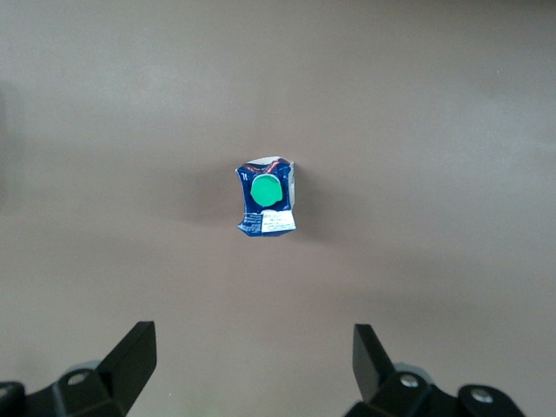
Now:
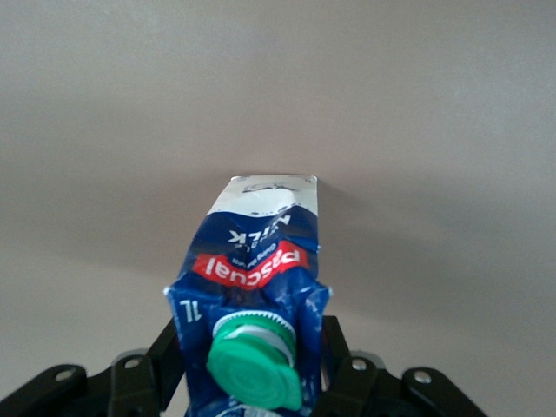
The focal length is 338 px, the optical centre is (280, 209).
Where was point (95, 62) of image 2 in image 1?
[177, 105]
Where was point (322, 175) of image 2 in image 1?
[297, 160]
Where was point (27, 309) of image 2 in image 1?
[121, 251]
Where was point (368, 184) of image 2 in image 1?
[322, 164]
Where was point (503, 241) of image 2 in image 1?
[400, 195]
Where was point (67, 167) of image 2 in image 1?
[156, 161]
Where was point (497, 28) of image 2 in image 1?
[377, 84]
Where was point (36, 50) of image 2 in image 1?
[148, 100]
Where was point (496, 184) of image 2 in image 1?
[390, 162]
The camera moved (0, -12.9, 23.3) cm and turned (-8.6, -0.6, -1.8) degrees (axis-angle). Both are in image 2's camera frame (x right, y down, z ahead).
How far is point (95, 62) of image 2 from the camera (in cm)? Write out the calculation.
In image 1: (177, 105)
Lens distortion: small
With the camera's turn undone = (177, 105) rotated by (8.6, 0.6, 1.8) degrees = (179, 43)
Shift in x = 179 - 95 = 84 px
Pixels from centre = 179 - 280 = -101 px
Depth = (focal length · move right - pixels from centre · move ahead) / shift = (338 · 0 - (-101) · 23.3) / 84 = (0 - (-2353.3)) / 84 = 2353.3 / 84 = 28.0 cm
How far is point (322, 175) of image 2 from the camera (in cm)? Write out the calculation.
In image 1: (297, 160)
Lens distortion: small
With the camera's turn undone = (297, 160) rotated by (8.6, 0.6, 1.8) degrees = (304, 107)
Shift in y = 107 - 175 = -68 px
Pixels from centre = 107 - 209 = -102 px
Depth = (focal length · move down - pixels from centre · move ahead) / shift = (338 · (-12.9) - (-102) · 23.3) / (-68) = (-4360.2 - (-2376.6)) / (-68) = -1983.6 / (-68) = 29.2 cm
